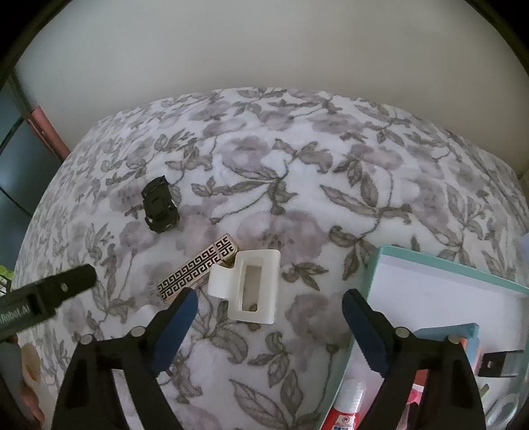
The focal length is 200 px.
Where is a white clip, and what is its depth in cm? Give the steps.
Position in the image: (226, 282)
Endpoints: (208, 280), (278, 287)
Span in pixels = sqrt((278 - 208)^2 + (287 - 280)^2) = 70 px
True span: about 4.8 cm
Distance from the camera = focal length * true span / span in pixels = 200 * 4.8 / 70 = 13.7 cm
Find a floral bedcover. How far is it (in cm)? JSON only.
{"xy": [322, 178], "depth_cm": 19.2}
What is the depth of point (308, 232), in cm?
17.4
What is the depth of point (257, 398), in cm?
11.9
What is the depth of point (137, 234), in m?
0.200
